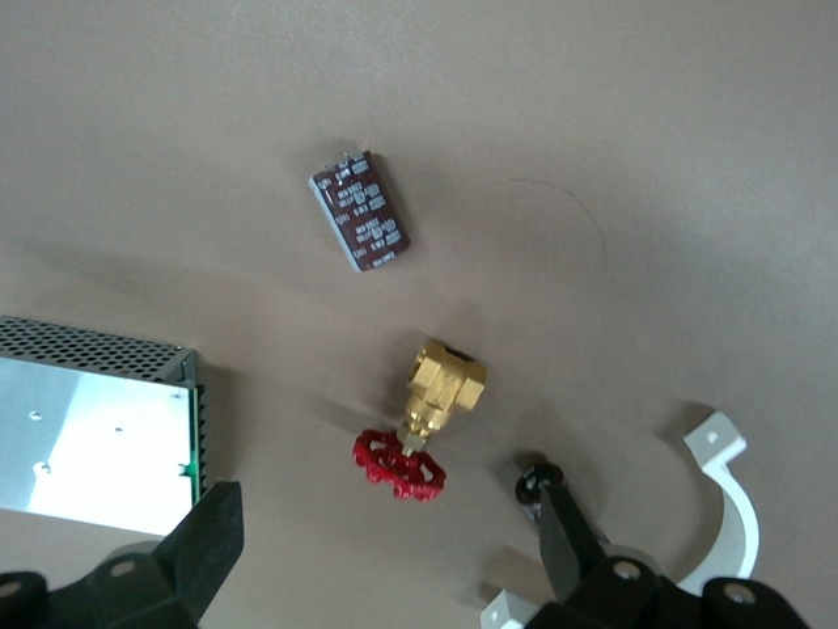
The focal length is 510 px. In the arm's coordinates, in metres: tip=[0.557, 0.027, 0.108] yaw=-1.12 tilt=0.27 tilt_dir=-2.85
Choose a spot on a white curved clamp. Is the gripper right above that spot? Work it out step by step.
White curved clamp: pixel (733, 505)
Spot straight below the gripper: (410, 379)
Offset right in the picture ≈ 0.170 m
Offset up in the picture ≈ -0.073 m
Picture right, in the arm's axes = (cos(yaw), sin(yaw)) = (cos(-1.12), sin(-1.12)) = (0.436, -0.900)
Picture up, in the arm's axes = (-sin(yaw), cos(yaw)) = (0.900, 0.436)
Move = offset right × picture right + offset up × picture up = 0.170 × (0.436, -0.900) + (-0.073) × (0.900, 0.436) = (0.008, -0.185) m
Target = tip + move = (0.557, 0.027) + (0.008, -0.185) = (0.565, -0.158) m
Length of the move = √(0.008² + (-0.185)²) = 0.185 m
Lined up (within 0.02 m)? 0.185 ≥ 0.02, so no
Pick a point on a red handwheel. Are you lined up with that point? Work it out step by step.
Red handwheel: pixel (420, 480)
Spot straight below the gripper: (410, 379)
Offset right in the picture ≈ 0.005 m
Offset up in the picture ≈ -0.048 m
Picture right, in the arm's axes = (cos(yaw), sin(yaw)) = (cos(-1.12), sin(-1.12)) = (0.436, -0.900)
Picture up, in the arm's axes = (-sin(yaw), cos(yaw)) = (0.900, 0.436)
Move = offset right × picture right + offset up × picture up = 0.005 × (0.436, -0.900) + (-0.048) × (0.900, 0.436) = (-0.041, -0.025) m
Target = tip + move = (0.557, 0.027) + (-0.041, -0.025) = (0.516, 0.002) m
Length of the move = √((-0.041)² + (-0.025)²) = 0.048 m
Lined up (within 0.02 m)? 0.048 ≥ 0.02, so no
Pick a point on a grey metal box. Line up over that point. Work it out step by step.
Grey metal box: pixel (93, 426)
Spot straight below the gripper: (410, 379)
Offset right in the picture ≈ -0.158 m
Offset up in the picture ≈ -0.019 m
Picture right, in the arm's axes = (cos(yaw), sin(yaw)) = (cos(-1.12), sin(-1.12)) = (0.436, -0.900)
Picture up, in the arm's axes = (-sin(yaw), cos(yaw)) = (0.900, 0.436)
Move = offset right × picture right + offset up × picture up = -0.158 × (0.436, -0.900) + (-0.019) × (0.900, 0.436) = (-0.086, 0.134) m
Target = tip + move = (0.557, 0.027) + (-0.086, 0.134) = (0.471, 0.161) m
Length of the move = √((-0.086)² + 0.134²) = 0.159 m
Already lined up (within 0.02 m)? 0.159 ≥ 0.02, so no
